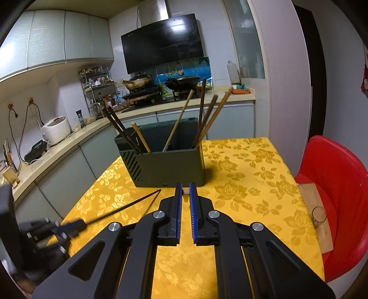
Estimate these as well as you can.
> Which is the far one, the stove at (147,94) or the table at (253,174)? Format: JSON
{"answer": "stove"}
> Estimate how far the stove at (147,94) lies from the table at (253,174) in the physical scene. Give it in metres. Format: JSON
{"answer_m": 1.100}
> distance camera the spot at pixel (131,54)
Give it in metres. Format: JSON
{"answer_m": 1.187}
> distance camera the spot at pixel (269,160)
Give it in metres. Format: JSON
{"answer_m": 0.393}
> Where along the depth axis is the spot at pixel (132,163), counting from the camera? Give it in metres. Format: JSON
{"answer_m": 0.359}
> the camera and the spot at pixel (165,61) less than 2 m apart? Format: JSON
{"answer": true}
